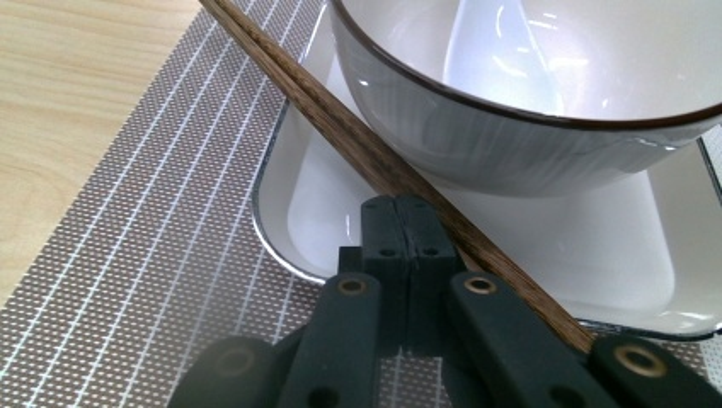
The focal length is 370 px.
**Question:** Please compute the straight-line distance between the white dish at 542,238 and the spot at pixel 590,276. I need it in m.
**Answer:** 0.019

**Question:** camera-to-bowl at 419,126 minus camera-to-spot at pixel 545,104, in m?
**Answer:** -0.040

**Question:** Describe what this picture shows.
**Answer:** A black gripper is at a pair of brown wooden chopsticks lying across a white tray that holds a white bowl with a white spoon in it, on a woven placemat.

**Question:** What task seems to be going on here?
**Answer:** Picking up or placing chopsticks

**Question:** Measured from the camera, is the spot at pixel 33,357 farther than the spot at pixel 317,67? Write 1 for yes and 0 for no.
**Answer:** 0

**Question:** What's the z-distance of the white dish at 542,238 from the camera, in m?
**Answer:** 0.130

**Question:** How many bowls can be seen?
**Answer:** One bowl

